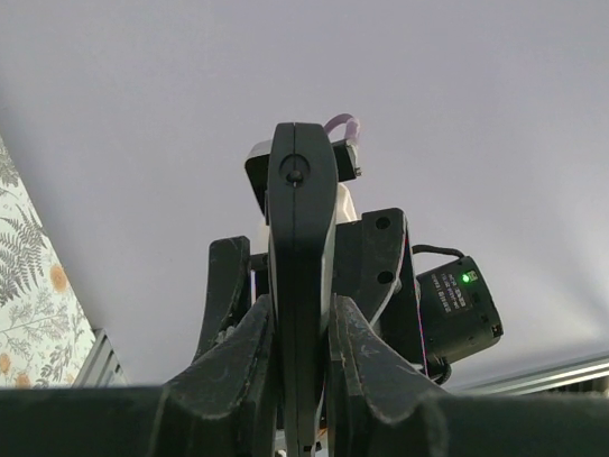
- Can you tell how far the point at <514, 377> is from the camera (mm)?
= 884
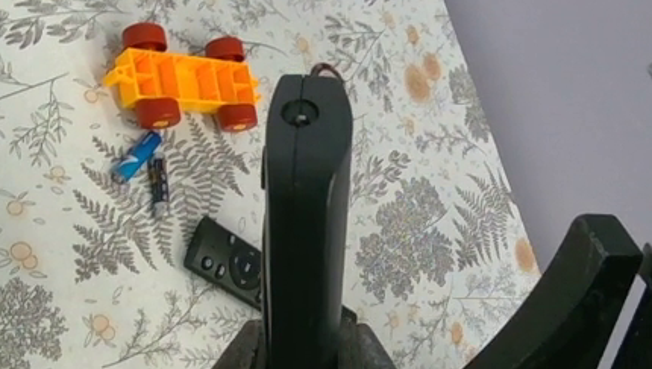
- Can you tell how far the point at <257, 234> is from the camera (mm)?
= 474
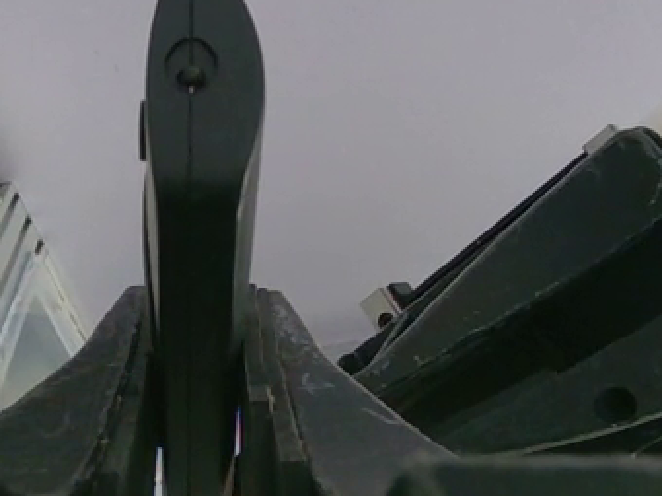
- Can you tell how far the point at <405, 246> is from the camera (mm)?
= 851
